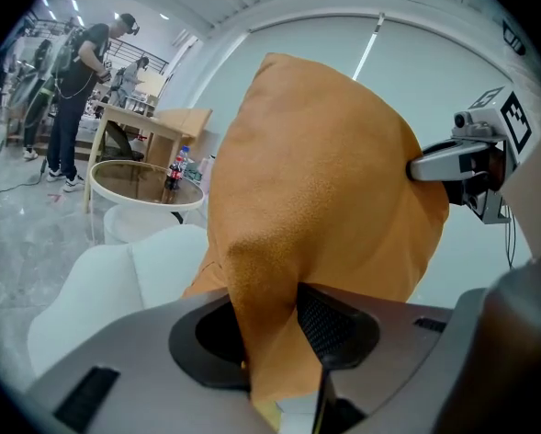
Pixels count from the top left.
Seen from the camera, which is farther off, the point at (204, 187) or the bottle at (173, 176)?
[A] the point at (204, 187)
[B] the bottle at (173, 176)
A
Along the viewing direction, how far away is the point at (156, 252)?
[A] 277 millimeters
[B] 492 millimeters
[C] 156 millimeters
A
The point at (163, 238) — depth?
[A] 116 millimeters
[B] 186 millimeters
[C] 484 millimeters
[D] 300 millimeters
D
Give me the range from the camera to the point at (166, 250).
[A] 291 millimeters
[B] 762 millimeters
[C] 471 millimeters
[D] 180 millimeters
A
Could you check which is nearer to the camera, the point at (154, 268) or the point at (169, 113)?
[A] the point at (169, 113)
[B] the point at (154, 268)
B
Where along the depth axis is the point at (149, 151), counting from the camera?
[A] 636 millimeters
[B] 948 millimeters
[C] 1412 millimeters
C
